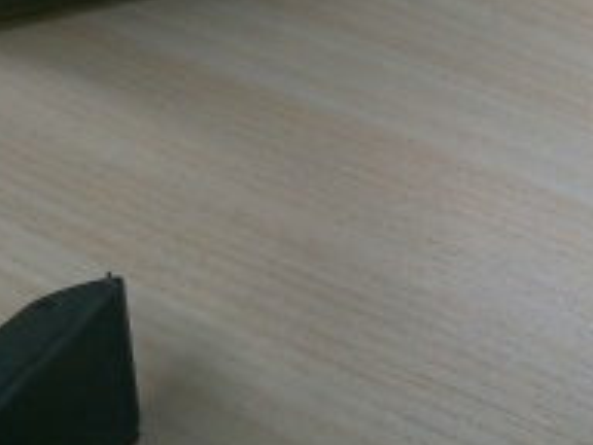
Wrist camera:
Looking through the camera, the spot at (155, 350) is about 109 mm away.
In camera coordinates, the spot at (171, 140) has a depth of 130 mm.
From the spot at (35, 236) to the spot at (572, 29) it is 112 mm.
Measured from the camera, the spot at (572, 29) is 136 mm away.
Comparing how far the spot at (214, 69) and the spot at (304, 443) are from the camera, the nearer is the spot at (304, 443).
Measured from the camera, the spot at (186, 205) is 123 mm away.
